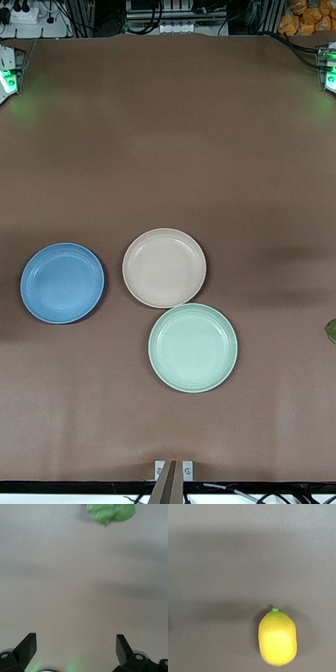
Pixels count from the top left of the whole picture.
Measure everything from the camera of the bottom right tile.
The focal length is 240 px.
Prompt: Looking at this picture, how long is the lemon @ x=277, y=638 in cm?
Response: Roughly 8.8 cm

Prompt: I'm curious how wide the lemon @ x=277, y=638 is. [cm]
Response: Roughly 5.7 cm

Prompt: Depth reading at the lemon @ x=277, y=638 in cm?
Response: Roughly 34.9 cm

